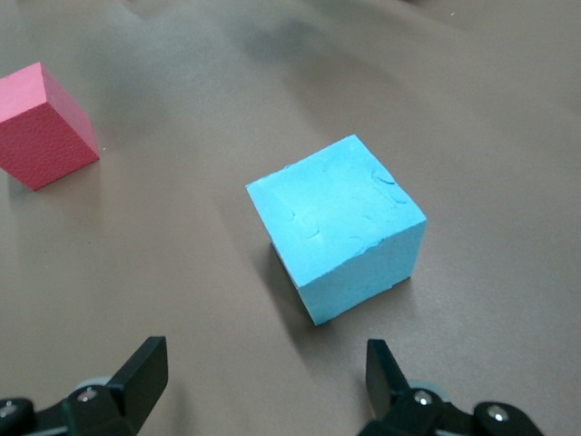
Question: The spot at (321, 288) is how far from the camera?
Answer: 151 millimeters, roughly.

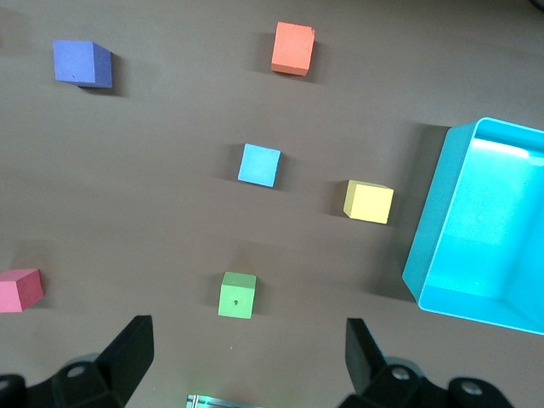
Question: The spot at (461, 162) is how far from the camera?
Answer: 511 millimeters, roughly.

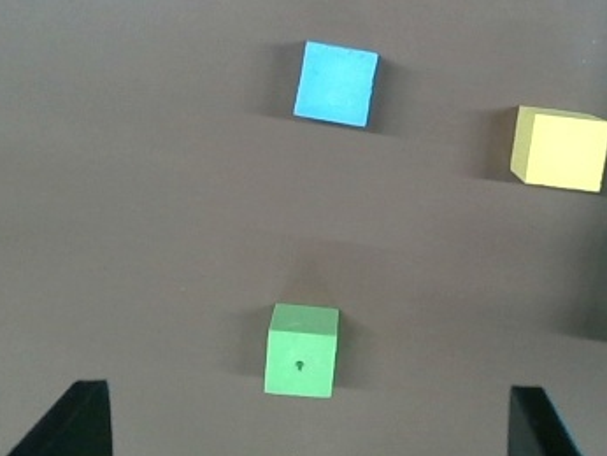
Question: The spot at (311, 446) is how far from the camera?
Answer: 707 millimeters, roughly.

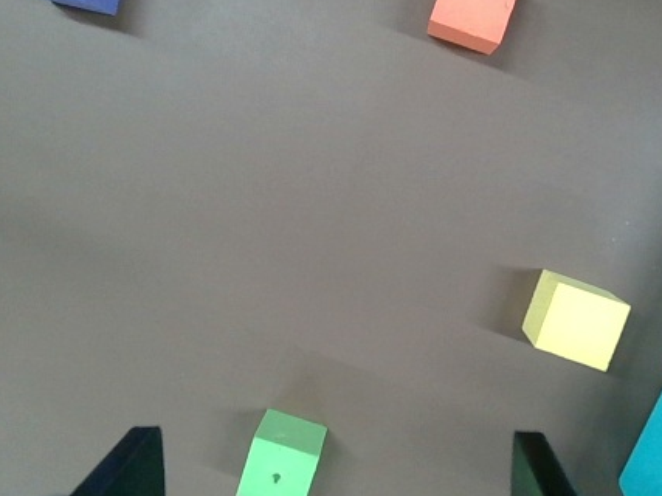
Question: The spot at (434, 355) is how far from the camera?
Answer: 567 millimeters, roughly.

